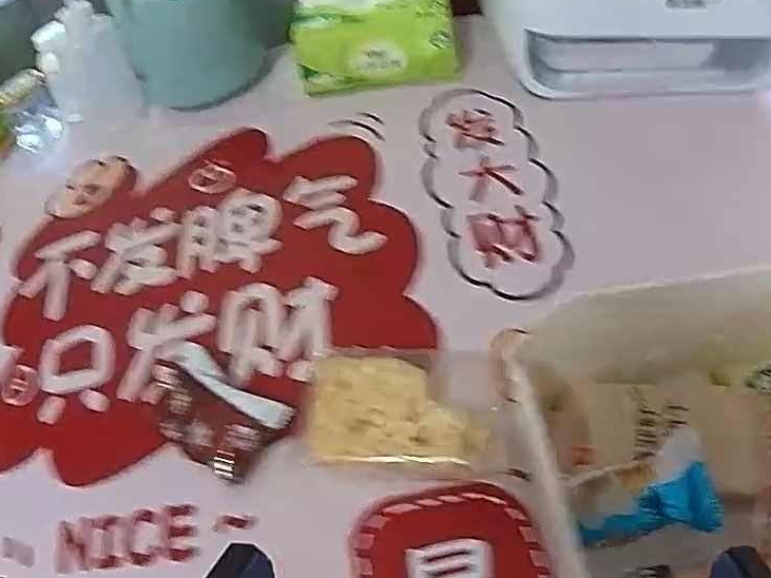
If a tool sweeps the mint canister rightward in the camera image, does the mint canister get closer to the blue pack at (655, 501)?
yes
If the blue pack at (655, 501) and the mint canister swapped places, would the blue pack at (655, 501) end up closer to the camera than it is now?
no
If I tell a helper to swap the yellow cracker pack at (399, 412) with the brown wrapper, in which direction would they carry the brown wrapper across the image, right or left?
right
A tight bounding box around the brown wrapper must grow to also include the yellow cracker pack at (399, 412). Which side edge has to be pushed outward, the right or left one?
right
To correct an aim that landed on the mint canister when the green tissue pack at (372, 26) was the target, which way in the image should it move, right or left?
right
